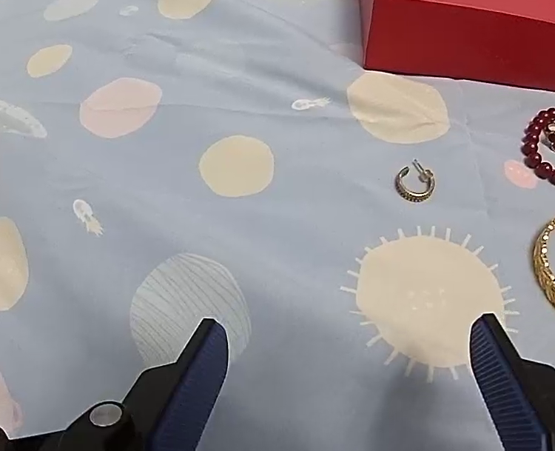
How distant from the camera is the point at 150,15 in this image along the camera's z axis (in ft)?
0.91

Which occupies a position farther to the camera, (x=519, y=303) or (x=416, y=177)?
(x=416, y=177)

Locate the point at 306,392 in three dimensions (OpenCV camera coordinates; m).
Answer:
(0.009, 0.058, 0.152)

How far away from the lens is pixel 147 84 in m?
0.24

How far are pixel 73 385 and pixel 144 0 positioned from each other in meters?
0.26

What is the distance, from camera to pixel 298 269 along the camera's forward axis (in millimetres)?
178

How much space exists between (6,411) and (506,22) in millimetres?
292

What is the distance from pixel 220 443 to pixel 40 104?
8.18 inches

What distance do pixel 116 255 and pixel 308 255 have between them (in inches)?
3.13

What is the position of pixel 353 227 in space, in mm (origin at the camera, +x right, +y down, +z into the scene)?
(31, 1, 187)

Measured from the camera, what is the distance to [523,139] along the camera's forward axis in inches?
8.27

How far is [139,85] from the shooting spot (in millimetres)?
239

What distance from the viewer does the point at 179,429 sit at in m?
0.09

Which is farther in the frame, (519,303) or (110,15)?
(110,15)

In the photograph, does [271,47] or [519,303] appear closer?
[519,303]

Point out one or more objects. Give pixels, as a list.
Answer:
- silver hoop earring (414, 182)

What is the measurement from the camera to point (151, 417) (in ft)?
0.26

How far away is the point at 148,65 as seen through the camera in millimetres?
248
